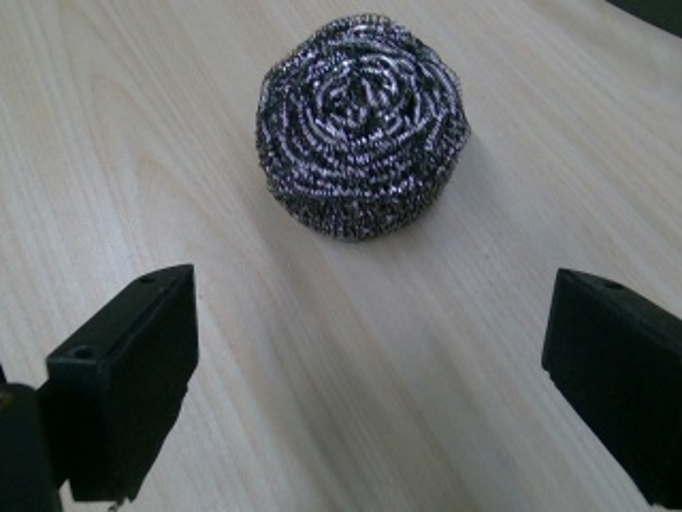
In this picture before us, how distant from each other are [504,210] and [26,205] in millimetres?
164

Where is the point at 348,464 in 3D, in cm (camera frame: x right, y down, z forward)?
(0.2, 6.0, 13.5)

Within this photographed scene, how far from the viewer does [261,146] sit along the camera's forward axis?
128 millimetres

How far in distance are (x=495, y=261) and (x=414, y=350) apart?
0.038 metres

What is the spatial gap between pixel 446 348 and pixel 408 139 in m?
0.064

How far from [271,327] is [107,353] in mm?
84

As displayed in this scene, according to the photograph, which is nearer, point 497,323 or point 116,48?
point 497,323

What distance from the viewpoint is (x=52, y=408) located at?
0.203ft

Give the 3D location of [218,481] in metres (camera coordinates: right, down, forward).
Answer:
(-0.036, 0.066, 0.134)

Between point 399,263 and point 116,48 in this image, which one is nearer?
point 399,263

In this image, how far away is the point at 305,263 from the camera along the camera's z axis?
150 millimetres

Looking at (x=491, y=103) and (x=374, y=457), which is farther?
(x=491, y=103)

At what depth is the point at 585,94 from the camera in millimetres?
161

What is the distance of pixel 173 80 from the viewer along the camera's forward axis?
17.0 centimetres

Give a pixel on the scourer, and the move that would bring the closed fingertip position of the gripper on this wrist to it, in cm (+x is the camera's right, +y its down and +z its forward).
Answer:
(361, 122), offset (0.0, -4.0, 0.6)

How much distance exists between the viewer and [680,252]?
146 millimetres

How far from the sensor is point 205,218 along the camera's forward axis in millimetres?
156

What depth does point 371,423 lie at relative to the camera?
5.40 inches
